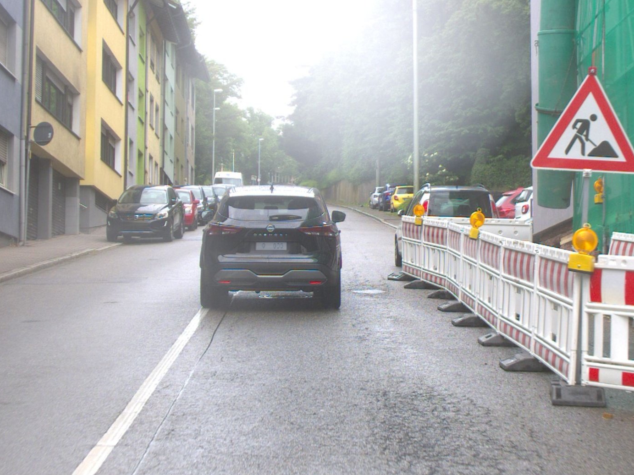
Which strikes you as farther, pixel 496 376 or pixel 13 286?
pixel 13 286

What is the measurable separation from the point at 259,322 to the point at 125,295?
13.3 feet

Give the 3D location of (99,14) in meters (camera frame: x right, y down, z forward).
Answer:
(-6.96, -7.09, 50.12)

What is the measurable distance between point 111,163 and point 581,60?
31674 mm

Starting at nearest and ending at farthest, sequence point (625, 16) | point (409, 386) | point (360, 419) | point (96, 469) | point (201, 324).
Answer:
point (96, 469) < point (360, 419) < point (409, 386) < point (201, 324) < point (625, 16)

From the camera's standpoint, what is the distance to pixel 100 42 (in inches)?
1978

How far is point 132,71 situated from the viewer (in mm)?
60388

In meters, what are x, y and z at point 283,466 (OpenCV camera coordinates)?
(-0.19, 1.31, 9.05)

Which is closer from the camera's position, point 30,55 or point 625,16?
point 625,16

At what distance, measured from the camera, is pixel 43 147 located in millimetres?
42408

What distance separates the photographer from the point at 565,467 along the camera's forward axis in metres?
9.05

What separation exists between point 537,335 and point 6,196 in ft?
75.3

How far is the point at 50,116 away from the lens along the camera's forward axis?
135ft

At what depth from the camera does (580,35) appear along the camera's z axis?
76.5 ft

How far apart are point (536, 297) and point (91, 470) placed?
679 cm

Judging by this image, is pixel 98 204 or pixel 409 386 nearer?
pixel 409 386

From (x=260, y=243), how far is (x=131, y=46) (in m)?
40.7

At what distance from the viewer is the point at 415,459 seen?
31.1 feet

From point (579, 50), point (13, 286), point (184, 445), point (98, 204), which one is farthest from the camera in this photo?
point (98, 204)

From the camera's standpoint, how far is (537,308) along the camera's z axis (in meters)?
14.6

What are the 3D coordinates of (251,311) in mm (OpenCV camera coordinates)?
(-810, 913, 19502)

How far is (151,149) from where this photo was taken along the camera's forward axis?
218 ft

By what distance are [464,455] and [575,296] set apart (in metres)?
2.88
